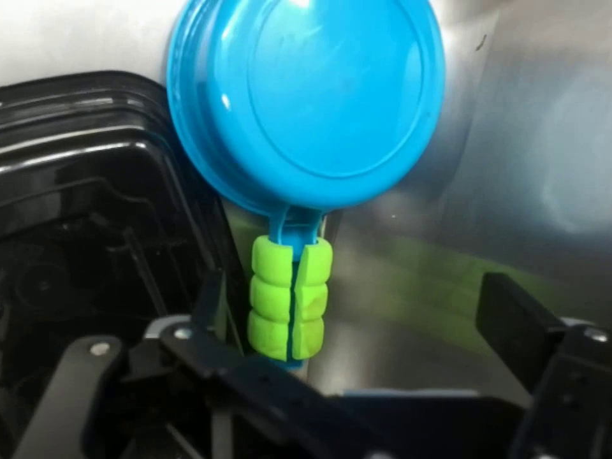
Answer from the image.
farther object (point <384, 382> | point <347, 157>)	Point <384, 382>
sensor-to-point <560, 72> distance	7 inches
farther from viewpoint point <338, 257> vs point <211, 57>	Point <338, 257>
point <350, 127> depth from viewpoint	7 inches
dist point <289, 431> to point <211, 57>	5 inches
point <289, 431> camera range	3 inches
